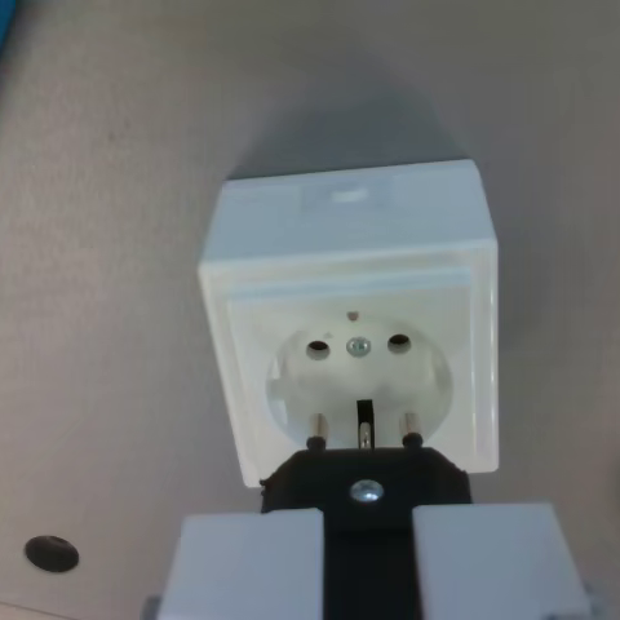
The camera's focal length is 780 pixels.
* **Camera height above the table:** 18.6 cm
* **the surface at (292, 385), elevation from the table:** 4.0 cm
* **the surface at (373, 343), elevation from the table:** 3.3 cm
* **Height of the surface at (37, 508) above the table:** 0.0 cm
